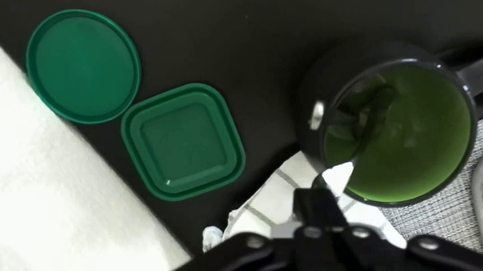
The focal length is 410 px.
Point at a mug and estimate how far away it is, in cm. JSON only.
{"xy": [386, 107], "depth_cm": 30.7}
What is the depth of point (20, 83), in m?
0.316
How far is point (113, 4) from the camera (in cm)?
30.8
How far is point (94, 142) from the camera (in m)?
0.346
